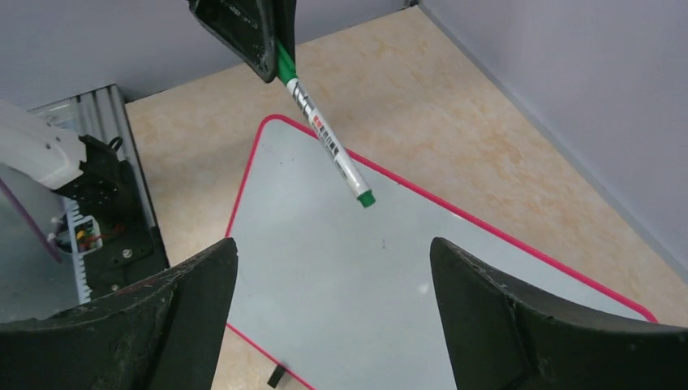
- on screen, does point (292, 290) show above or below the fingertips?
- In the shot, point (292, 290) is below the fingertips.
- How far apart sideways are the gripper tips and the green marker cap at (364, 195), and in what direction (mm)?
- 16 millimetres to the right or so.
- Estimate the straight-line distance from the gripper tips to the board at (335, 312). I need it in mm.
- It measures 279 millimetres.
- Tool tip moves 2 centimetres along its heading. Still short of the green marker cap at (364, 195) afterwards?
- Yep
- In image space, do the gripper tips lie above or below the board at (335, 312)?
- In the frame, the gripper tips are above the board at (335, 312).
